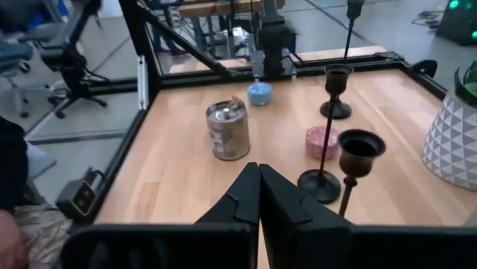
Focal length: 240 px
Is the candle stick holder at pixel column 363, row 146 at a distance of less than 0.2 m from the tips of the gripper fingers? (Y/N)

Y

